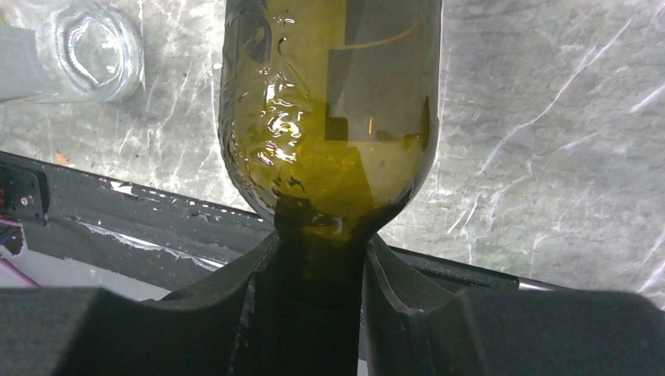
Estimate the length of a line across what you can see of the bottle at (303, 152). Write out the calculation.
Physical span ≈ 6.5 cm
Opposite edges: (223, 151), (434, 155)
Apparent span = √((434 − 223)² + (155 − 151)²) = 211 px
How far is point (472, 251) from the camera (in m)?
0.284
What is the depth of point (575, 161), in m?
0.245
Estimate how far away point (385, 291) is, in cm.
7.5
